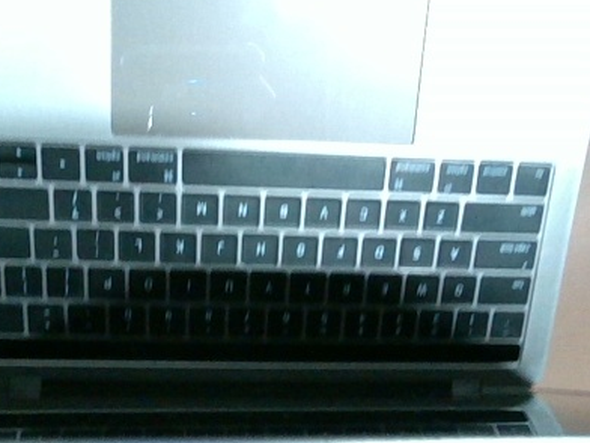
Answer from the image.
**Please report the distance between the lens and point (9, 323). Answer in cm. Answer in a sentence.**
From where the picture was taken, point (9, 323) is about 26 centimeters away.

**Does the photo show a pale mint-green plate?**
no

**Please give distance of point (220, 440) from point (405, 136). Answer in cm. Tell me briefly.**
Straight-line distance, point (220, 440) to point (405, 136): 16 centimeters.

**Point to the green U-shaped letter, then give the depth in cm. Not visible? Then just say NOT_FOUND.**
NOT_FOUND

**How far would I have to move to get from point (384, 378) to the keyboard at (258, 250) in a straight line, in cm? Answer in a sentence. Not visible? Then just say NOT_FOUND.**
The segment joining point (384, 378) and the keyboard at (258, 250) has a length of 9 centimeters.

